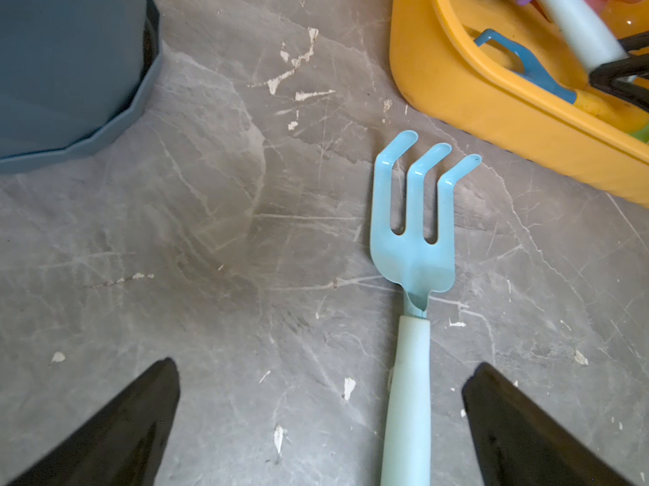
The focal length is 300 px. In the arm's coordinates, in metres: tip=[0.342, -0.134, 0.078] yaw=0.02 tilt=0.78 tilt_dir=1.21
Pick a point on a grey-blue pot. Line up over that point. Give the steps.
Grey-blue pot: pixel (13, 53)
Where the gripper would land: (270, 342)
Error right in the image ≈ -0.084 m
Error up in the image ≈ 0.079 m
Image right, in the arm's axes = (cos(yaw), sin(yaw)) = (cos(0.02), sin(0.02)) = (1.000, 0.020)
Image up, in the arm's axes = (-sin(yaw), cos(yaw)) = (-0.020, 1.000)
Move = error right × image right + error up × image up = -0.084 × (1.000, 0.020) + 0.079 × (-0.020, 1.000) = (-0.086, 0.077) m
Target = tip + move = (0.342, -0.134) + (-0.086, 0.077) = (0.256, -0.057) m
Distance to move = √((-0.086)² + 0.077²) = 0.115 m
Lined up before the move (within 0.02 m)? 0.115 ≥ 0.02, so no
